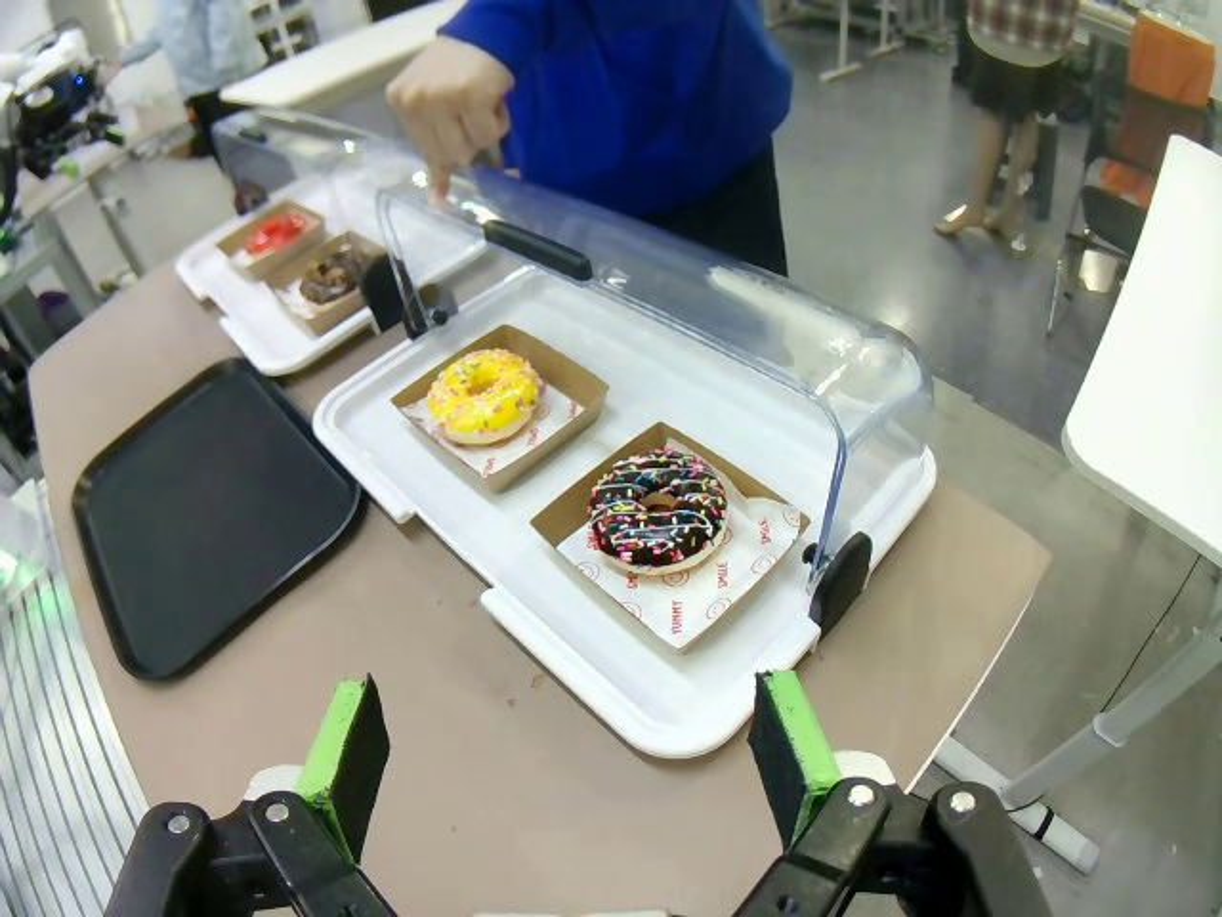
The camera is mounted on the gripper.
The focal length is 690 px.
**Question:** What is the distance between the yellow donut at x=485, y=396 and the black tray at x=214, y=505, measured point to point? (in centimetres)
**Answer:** Roughly 27.7 cm.

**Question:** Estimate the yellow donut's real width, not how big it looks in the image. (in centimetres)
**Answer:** Roughly 8.7 cm.

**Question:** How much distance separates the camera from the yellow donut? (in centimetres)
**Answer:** Roughly 54.8 cm.

